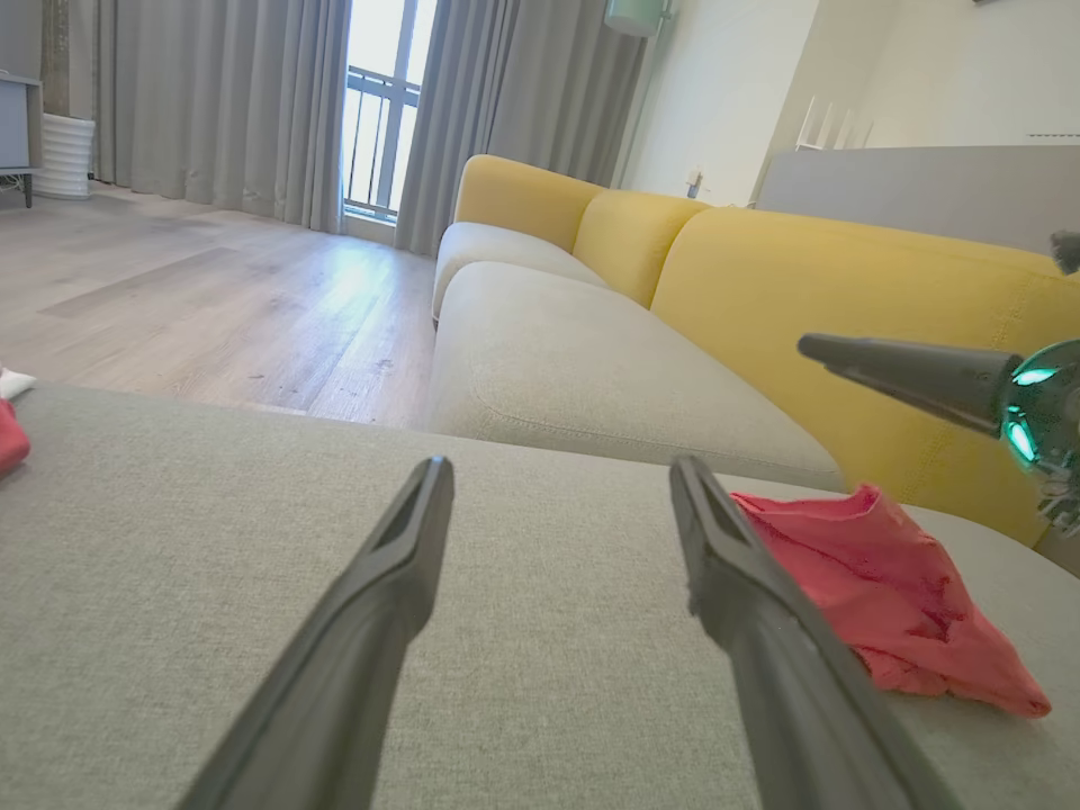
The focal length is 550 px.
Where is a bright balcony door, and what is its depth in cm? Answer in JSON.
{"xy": [378, 114], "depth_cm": 336.4}
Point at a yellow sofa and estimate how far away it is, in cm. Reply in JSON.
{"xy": [849, 280], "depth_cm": 91.4}
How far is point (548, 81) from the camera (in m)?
3.313
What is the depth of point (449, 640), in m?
0.245
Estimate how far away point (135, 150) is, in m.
3.047
